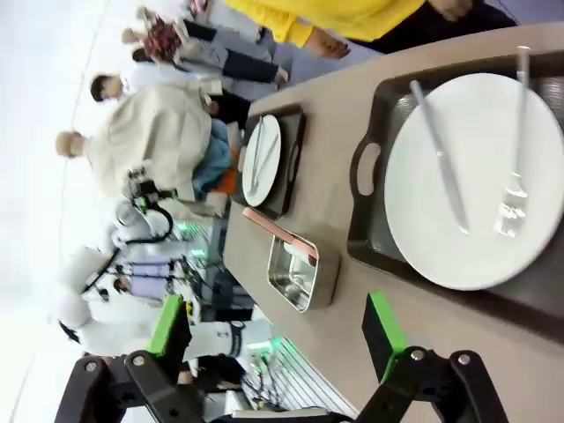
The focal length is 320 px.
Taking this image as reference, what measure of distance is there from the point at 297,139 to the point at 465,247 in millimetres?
482

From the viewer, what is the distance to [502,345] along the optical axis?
273mm

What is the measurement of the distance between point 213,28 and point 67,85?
2.163 metres

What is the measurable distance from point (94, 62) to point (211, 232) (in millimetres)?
3415

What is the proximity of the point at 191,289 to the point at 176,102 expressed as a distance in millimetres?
1412

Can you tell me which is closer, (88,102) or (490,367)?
(490,367)

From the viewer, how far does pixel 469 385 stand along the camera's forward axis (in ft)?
0.248

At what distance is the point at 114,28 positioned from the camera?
3.462m

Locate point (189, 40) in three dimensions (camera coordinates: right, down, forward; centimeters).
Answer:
(-86.4, -163.2, 256.6)

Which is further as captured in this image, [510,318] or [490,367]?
[490,367]

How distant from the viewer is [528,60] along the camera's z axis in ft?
0.786

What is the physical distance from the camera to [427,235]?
37.5cm

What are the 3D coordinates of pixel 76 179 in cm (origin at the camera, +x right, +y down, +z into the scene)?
(-278.1, -50.7, 365.0)

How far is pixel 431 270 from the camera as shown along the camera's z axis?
356mm

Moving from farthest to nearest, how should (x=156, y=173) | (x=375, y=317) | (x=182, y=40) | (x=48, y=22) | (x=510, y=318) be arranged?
1. (x=48, y=22)
2. (x=182, y=40)
3. (x=156, y=173)
4. (x=510, y=318)
5. (x=375, y=317)

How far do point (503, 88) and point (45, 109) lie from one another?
472.8 centimetres

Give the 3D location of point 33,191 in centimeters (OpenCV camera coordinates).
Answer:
(-337.2, -34.4, 337.8)

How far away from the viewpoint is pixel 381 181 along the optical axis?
1.573ft

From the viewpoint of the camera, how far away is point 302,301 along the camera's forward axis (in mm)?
596

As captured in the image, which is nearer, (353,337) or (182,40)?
(353,337)

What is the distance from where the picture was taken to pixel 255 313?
1.177 meters

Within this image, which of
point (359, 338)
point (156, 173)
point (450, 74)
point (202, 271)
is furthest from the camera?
point (202, 271)

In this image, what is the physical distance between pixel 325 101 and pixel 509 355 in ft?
1.937
